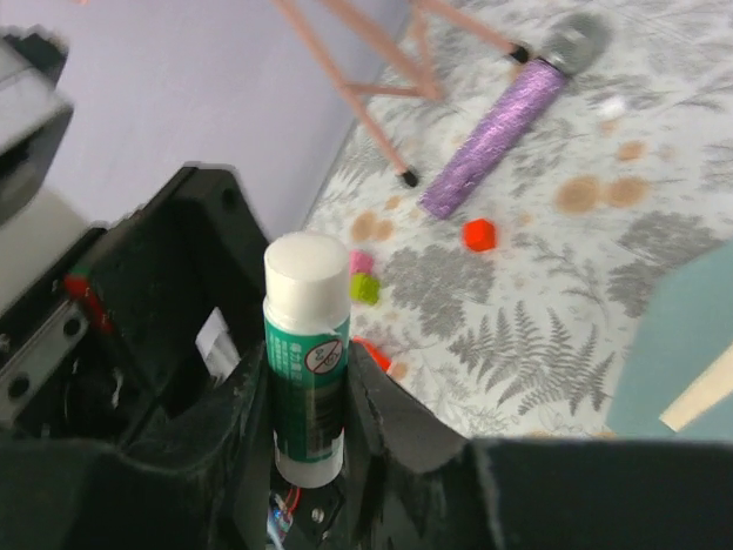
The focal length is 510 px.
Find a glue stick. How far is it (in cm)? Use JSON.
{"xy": [308, 302], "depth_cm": 10.2}
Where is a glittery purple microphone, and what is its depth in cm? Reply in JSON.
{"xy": [575, 47], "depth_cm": 47.7}
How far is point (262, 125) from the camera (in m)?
0.78
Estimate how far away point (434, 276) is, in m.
0.57
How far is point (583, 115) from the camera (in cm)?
48.7
